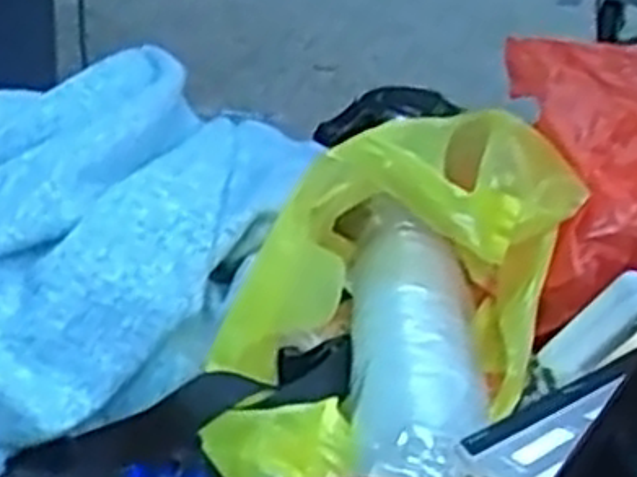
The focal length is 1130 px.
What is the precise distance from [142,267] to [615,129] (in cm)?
36.1

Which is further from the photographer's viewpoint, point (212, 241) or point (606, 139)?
point (606, 139)

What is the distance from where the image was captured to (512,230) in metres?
0.578

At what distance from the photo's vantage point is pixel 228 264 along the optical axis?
0.697 metres

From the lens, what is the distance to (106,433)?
0.665 metres

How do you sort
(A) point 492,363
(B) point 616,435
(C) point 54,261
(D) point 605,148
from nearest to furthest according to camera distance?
1. (B) point 616,435
2. (C) point 54,261
3. (A) point 492,363
4. (D) point 605,148

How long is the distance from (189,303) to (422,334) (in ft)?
0.441

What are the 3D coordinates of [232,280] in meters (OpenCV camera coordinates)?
(-0.053, 0.026, 0.706)

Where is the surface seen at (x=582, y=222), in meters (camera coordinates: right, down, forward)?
(0.157, -0.010, 0.660)

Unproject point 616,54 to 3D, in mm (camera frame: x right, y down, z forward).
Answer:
(218, -135, 811)

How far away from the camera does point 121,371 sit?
637 millimetres

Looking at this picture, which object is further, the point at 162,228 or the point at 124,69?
the point at 124,69

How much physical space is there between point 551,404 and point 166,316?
24.0 centimetres

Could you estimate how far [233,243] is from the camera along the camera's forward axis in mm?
672

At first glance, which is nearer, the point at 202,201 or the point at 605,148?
the point at 202,201

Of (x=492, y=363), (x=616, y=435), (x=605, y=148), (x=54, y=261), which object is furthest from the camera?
(x=605, y=148)

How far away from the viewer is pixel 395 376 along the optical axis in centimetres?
57.9

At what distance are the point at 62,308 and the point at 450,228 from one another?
0.708ft

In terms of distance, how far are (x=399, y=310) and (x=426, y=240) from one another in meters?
0.089

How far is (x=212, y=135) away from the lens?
77.5 cm

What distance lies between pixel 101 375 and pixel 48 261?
0.070 metres

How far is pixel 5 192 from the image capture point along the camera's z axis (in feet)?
2.124

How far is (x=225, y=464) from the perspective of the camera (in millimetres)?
573
